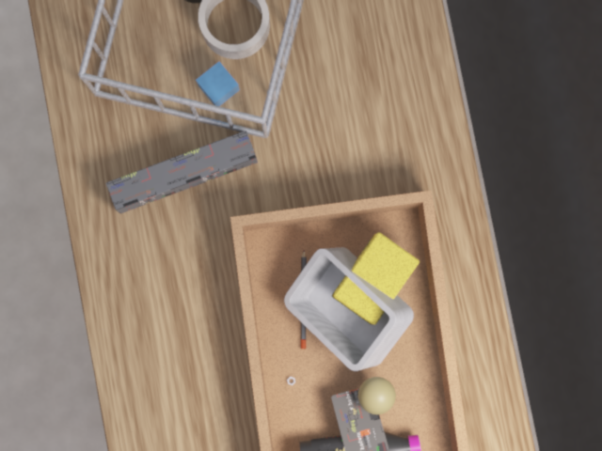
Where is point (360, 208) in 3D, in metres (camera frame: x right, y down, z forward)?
(0.076, -0.022, 1.705)

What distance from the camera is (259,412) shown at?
168.2 centimetres

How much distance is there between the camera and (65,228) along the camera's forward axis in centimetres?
256.9

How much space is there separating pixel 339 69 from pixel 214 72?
17.0 cm

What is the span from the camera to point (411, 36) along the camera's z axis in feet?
5.909

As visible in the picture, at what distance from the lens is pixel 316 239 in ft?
5.818

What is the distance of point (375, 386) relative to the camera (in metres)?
1.667

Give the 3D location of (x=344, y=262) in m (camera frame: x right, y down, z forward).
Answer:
(0.055, 0.047, 1.686)

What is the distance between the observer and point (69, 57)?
1.799 m

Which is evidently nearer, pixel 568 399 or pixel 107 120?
pixel 107 120

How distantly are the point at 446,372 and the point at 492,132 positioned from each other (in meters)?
0.779

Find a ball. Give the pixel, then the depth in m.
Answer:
(376, 396), 1.663 m

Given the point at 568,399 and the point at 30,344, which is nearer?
the point at 568,399

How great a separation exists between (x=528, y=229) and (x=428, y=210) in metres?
0.551

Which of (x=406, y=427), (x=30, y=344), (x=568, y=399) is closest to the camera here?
(x=406, y=427)

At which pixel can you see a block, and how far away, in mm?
(217,85), 1755 mm

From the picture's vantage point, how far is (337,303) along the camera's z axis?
1738 millimetres

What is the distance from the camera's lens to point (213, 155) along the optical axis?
173.9 cm

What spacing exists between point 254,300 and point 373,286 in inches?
7.07
